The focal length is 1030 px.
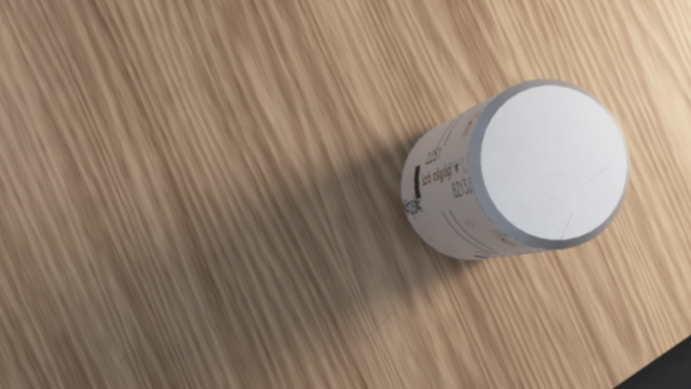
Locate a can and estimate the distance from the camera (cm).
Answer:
[519, 173], 43.7 cm

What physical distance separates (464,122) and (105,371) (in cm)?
20.9

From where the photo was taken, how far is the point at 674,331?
56.6 cm

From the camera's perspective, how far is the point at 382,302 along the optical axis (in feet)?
1.742

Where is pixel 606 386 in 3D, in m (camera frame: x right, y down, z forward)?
(0.139, 0.102, 0.554)

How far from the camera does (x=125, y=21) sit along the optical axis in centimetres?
51.6

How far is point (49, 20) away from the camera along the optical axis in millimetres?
507

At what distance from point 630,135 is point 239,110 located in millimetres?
216

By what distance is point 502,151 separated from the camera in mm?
436

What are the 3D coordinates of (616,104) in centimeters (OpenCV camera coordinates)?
(14.8, -5.0, 57.2)

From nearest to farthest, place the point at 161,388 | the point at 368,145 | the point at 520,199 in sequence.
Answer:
the point at 520,199
the point at 161,388
the point at 368,145

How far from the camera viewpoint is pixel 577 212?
17.36 inches

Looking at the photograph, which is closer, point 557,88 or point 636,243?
point 557,88

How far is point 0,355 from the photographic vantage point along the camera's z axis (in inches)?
19.12

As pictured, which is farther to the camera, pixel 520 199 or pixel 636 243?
pixel 636 243

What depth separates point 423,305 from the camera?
53.6 cm

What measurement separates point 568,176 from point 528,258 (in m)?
0.117

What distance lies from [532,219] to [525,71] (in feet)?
0.489
